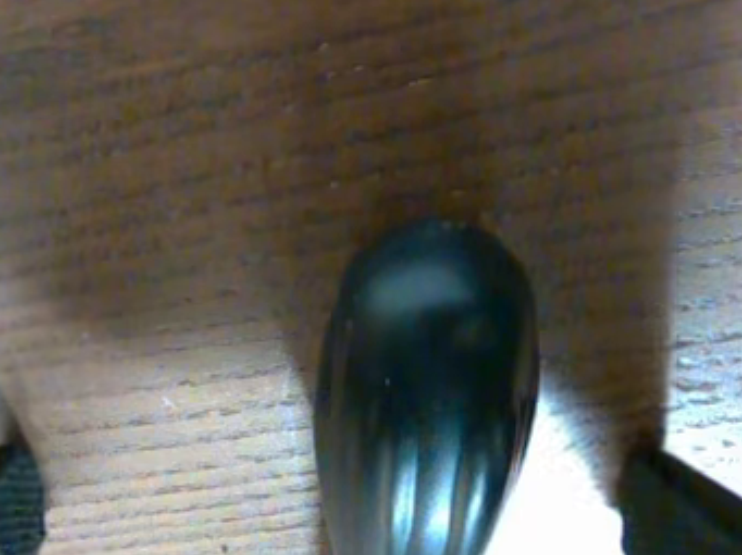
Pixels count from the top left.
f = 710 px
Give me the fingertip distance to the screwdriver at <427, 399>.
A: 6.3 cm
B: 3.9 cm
B: 3.9 cm

